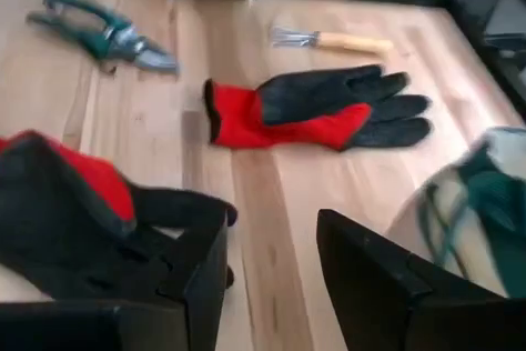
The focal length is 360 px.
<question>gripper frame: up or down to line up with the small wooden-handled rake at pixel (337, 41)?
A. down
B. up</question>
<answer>B</answer>
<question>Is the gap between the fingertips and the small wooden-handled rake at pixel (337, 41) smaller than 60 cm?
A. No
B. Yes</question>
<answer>B</answer>
